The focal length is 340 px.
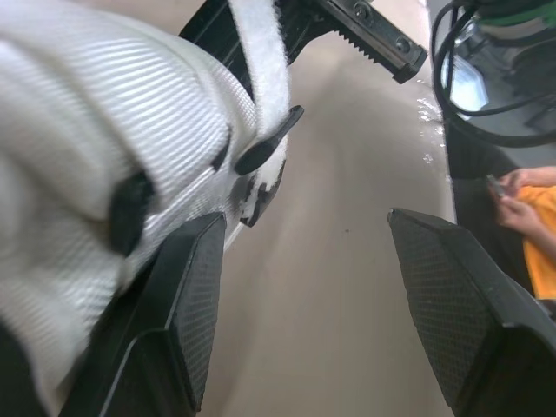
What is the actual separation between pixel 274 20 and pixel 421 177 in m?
0.179

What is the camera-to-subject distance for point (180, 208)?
0.074 m

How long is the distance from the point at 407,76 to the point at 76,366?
0.133 m

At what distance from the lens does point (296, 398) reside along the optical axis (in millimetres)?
113

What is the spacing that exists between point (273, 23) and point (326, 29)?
37 millimetres

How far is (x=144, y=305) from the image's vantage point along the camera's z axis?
61 millimetres

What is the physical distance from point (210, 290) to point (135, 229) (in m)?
0.027

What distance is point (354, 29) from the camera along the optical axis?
0.399 feet

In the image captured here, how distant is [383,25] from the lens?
0.122 metres

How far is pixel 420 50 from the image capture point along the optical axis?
0.413 feet

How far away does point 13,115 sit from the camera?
0.051 metres

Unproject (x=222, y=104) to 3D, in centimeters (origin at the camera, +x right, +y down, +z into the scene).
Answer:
(-1.4, -2.5, 8.5)

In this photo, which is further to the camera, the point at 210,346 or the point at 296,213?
the point at 296,213

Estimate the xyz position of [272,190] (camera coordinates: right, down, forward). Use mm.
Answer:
(-2, -6, 125)

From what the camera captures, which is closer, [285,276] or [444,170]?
[285,276]

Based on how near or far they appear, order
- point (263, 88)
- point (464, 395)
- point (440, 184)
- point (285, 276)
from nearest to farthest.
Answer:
point (464, 395) → point (263, 88) → point (285, 276) → point (440, 184)

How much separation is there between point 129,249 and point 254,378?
0.071m

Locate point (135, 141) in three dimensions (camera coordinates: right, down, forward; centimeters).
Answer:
(-2.5, -1.1, 6.0)

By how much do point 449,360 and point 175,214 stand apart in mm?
64

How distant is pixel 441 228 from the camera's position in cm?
7.6

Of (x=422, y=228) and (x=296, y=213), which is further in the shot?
(x=296, y=213)

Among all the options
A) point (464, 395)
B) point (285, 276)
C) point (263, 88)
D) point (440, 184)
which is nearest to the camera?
point (464, 395)

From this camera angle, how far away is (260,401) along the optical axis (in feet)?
0.350
